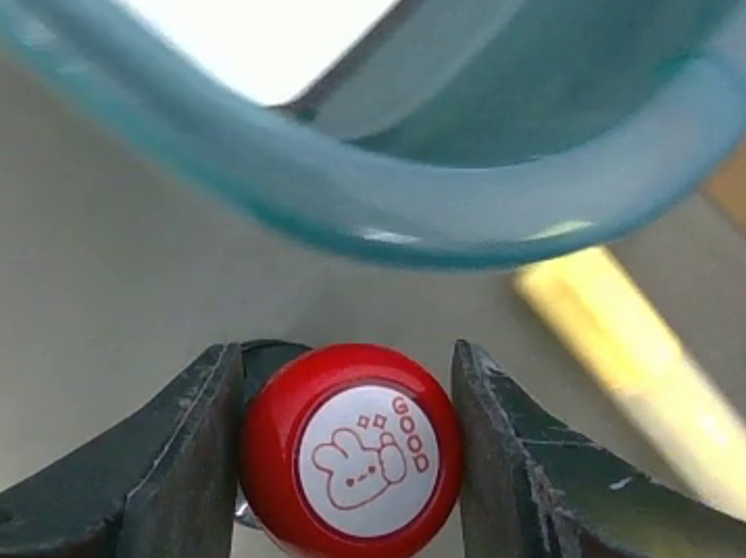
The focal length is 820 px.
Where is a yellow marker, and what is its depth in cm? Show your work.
Position in the image: (588, 300)
Edges: (641, 430), (704, 375)
Size in pixels = sqrt((704 - 641)^2 + (430 - 375)^2) = 84 px
True size ≈ 2.2 cm
Distance = focal length * true size / size in pixels = 820 * 2.2 / 84 = 21.5 cm
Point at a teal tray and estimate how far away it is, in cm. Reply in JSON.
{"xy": [592, 51], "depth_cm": 22.1}
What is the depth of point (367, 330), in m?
0.20
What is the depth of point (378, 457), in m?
0.11
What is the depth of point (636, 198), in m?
0.13
